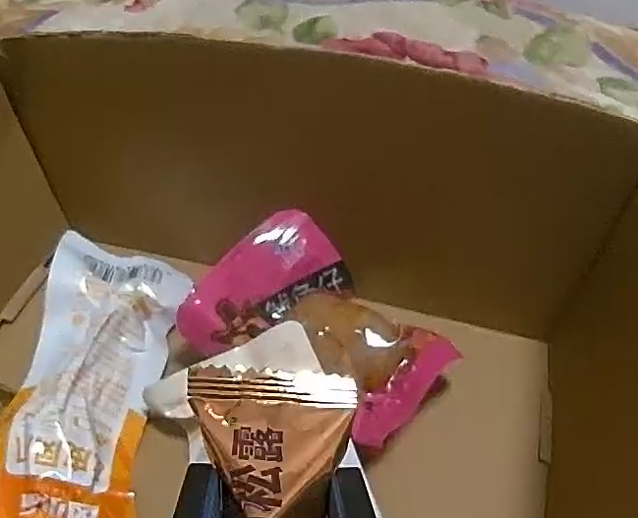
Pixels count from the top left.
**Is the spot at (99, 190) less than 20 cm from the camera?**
no

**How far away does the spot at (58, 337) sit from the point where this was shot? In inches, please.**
9.7 in

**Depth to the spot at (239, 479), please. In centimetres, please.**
11.1 cm

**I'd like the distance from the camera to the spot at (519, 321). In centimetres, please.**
28.0 cm

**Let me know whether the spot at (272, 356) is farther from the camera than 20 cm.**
yes

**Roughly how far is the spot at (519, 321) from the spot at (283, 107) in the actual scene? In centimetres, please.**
14.8 cm

